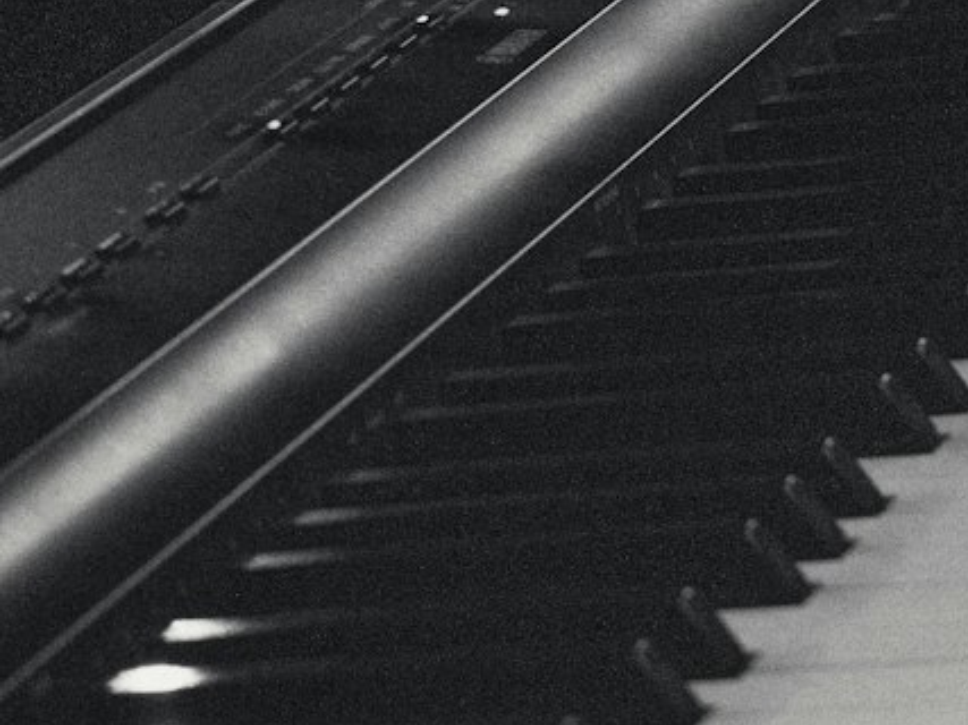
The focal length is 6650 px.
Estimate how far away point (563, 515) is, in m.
1.126
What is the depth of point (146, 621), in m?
1.101
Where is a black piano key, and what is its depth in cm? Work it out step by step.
Pixel: (409, 689)
Opposite edges: (62, 710), (688, 683)
Apparent size = sqrt((688 - 62)^2 + (710 - 683)^2) = 627 px
True size ≈ 10.1 cm
Depth = focal length * true size / apparent size = 6650 * 10.1 / 627 = 107.1 cm
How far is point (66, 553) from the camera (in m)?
1.090
